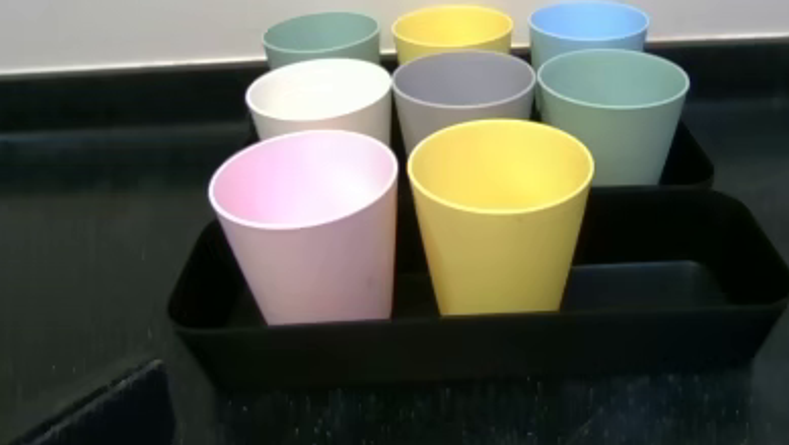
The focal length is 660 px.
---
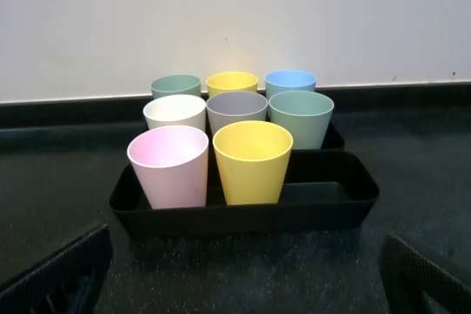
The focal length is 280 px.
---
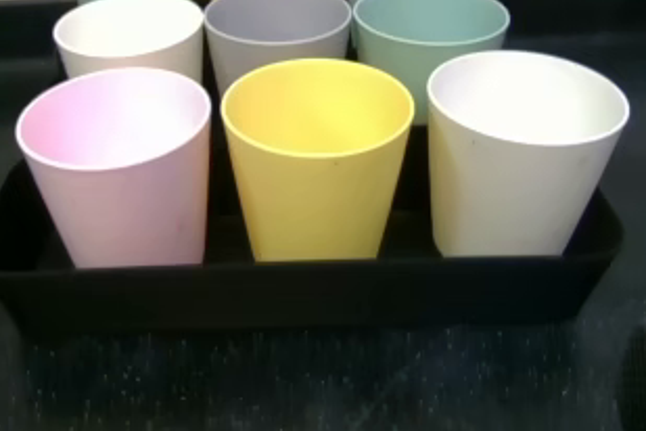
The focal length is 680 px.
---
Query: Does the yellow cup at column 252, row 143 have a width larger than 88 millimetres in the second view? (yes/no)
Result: no
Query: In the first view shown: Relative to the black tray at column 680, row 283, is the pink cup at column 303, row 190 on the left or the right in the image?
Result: left
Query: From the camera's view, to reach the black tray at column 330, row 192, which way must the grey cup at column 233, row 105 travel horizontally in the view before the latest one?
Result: right
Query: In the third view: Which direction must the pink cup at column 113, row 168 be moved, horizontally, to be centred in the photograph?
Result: right
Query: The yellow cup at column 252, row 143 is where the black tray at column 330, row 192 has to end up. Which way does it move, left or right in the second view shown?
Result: left
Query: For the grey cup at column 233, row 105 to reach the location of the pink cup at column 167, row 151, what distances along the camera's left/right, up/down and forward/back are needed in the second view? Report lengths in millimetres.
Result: left 71 millimetres, down 61 millimetres, back 63 millimetres
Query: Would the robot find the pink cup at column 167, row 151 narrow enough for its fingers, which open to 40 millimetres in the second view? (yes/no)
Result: no
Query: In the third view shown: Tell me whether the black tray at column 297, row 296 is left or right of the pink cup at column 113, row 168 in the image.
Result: right
